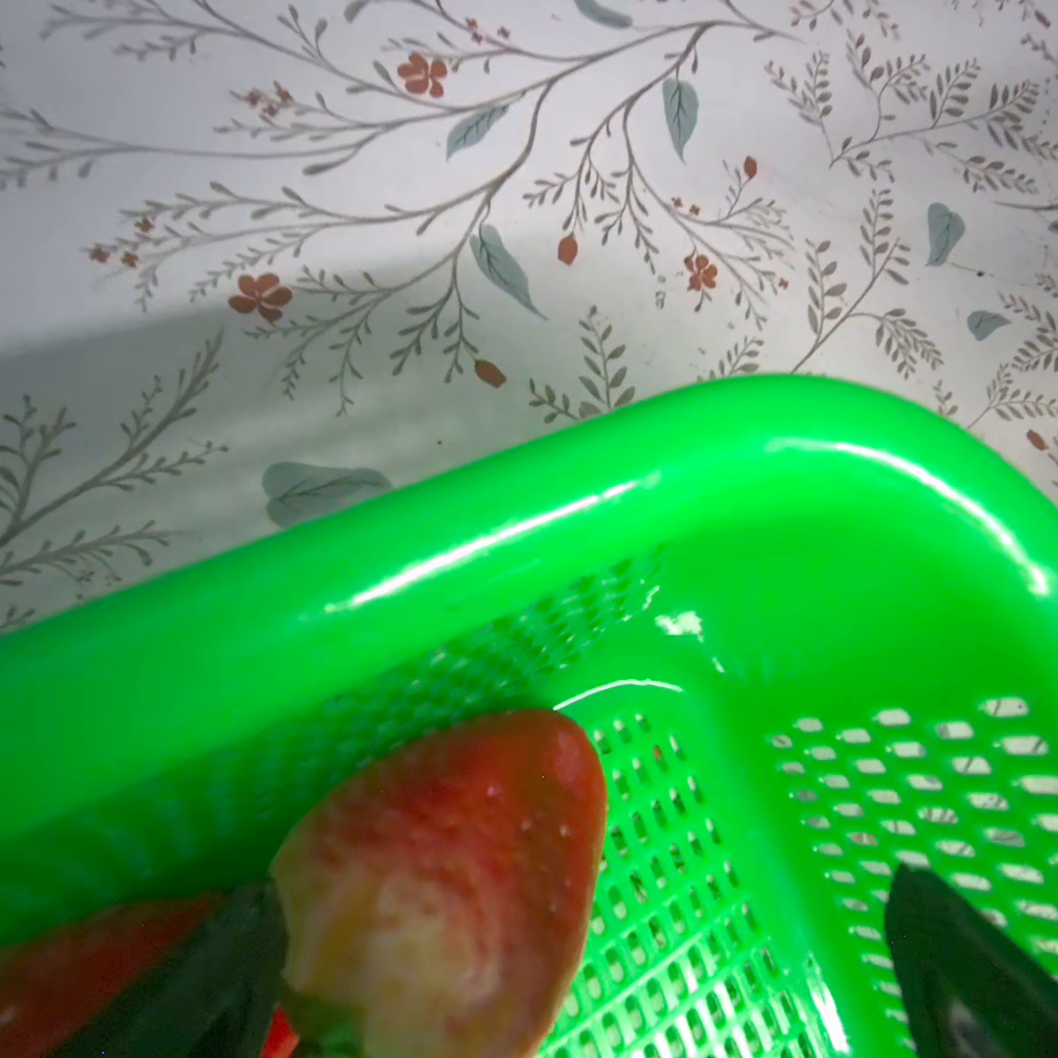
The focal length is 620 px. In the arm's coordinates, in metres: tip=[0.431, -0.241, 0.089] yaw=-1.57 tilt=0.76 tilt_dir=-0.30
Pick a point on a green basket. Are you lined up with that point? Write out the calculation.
Green basket: pixel (756, 452)
Going straight down, the gripper lands at: (544, 875)
Gap right in the picture ≈ 0.020 m
Gap up in the picture ≈ 0.062 m
Picture right, in the arm's axes = (cos(yaw), sin(yaw)) = (cos(-1.57), sin(-1.57)) = (0.001, -1.000)
Picture up, in the arm's axes = (-sin(yaw), cos(yaw)) = (1.000, 0.001)
Move = gap right × picture right + gap up × picture up = 0.020 × (0.001, -1.000) + 0.062 × (1.000, 0.001) = (0.062, -0.020) m
Goal = tip + move = (0.431, -0.241) + (0.062, -0.020) = (0.493, -0.261) m
Length of the move = √(0.062² + (-0.020)²) = 0.065 m
Lined up (within 0.02 m)? 0.065 ≥ 0.02, so no
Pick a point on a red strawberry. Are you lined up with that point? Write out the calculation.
Red strawberry: pixel (447, 899)
Going straight down, the gripper lands at: (544, 875)
Gap right in the picture ≈ -0.018 m
Gap up in the picture ≈ -0.001 m
Picture right, in the arm's axes = (cos(yaw), sin(yaw)) = (cos(-1.57), sin(-1.57)) = (0.001, -1.000)
Picture up, in the arm's axes = (-sin(yaw), cos(yaw)) = (1.000, 0.001)
Move = gap right × picture right + gap up × picture up = -0.018 × (0.001, -1.000) + (-0.001) × (1.000, 0.001) = (-0.001, 0.018) m
Goal = tip + move = (0.431, -0.241) + (-0.001, 0.018) = (0.430, -0.223) m
Length of the move = √((-0.001)² + 0.018²) = 0.018 m
Lined up (within 0.02 m)? 0.018 < 0.02, so yes
